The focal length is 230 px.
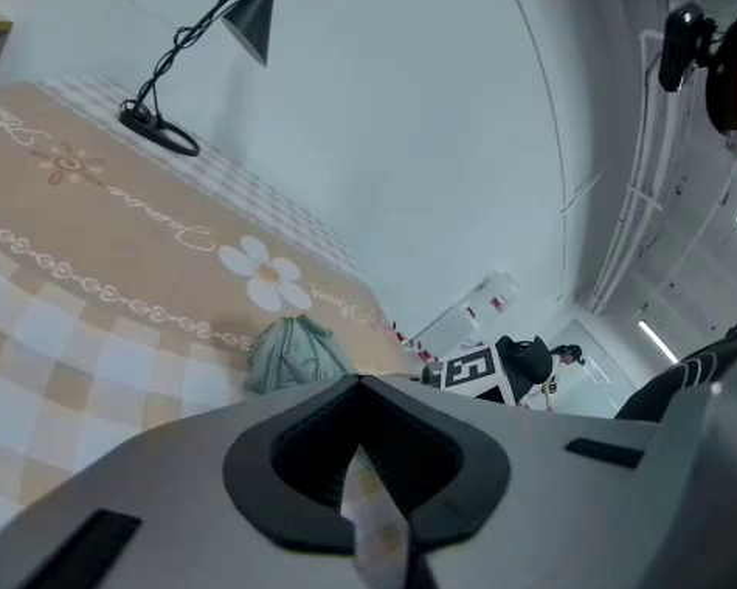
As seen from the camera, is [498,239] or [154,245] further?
[498,239]

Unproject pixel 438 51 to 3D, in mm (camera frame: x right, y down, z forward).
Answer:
(284, -906, 591)

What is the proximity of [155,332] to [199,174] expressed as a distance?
1.324ft

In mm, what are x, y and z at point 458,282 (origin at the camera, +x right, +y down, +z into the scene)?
(665, -75, 1682)

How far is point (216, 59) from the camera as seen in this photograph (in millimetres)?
406

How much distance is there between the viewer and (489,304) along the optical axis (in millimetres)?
1729

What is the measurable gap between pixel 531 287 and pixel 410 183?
2.135 metres

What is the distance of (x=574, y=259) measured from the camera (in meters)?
2.400

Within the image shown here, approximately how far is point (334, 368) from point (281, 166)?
2.514 ft

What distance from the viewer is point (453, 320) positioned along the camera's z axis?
6.015ft

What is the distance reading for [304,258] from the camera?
53.5cm

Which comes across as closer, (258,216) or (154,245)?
(154,245)

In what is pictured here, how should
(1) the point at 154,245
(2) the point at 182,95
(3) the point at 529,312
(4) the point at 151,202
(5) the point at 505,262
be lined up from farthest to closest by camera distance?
(3) the point at 529,312
(5) the point at 505,262
(2) the point at 182,95
(4) the point at 151,202
(1) the point at 154,245

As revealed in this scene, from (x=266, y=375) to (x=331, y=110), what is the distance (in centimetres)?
83.6

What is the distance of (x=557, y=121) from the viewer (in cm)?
98.0

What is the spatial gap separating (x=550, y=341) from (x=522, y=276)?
9.065 ft

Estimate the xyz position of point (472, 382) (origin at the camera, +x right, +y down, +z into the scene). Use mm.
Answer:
(96, 84, 209)

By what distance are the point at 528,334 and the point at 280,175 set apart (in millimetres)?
4380

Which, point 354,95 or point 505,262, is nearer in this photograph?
point 354,95

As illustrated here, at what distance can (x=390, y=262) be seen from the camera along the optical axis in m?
1.274

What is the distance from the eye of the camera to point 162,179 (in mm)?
288

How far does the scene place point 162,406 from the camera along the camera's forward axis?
0.472 feet

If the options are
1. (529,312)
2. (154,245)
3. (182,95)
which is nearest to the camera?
(154,245)
